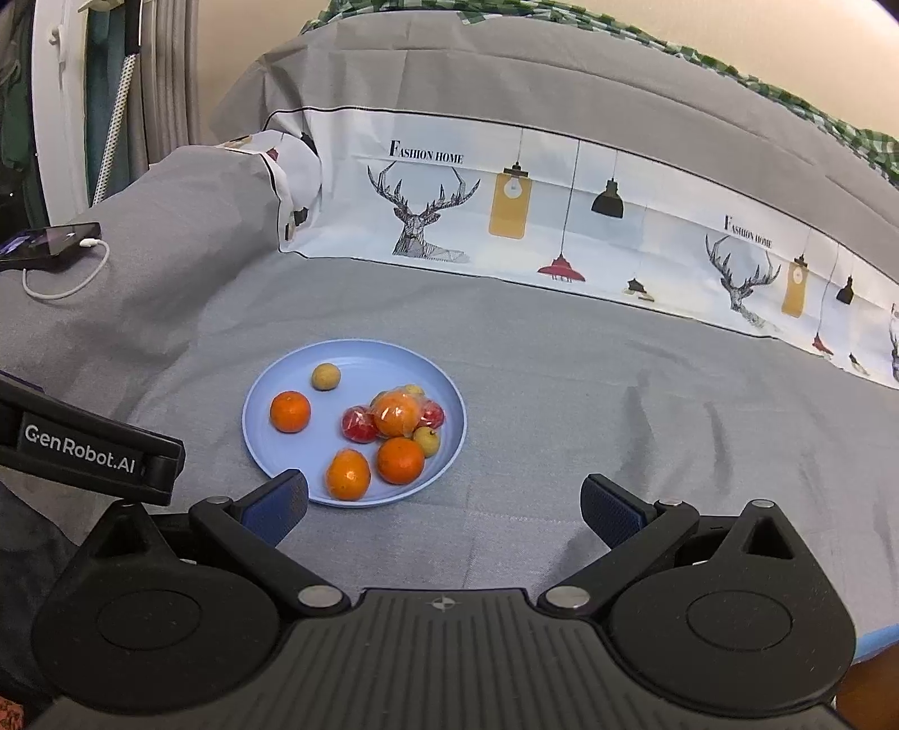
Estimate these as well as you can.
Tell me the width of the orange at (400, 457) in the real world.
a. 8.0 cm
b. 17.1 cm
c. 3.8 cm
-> c.
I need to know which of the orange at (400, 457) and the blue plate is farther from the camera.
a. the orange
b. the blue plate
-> b.
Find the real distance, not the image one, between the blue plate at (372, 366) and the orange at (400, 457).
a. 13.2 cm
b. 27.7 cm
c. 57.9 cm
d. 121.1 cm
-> a.
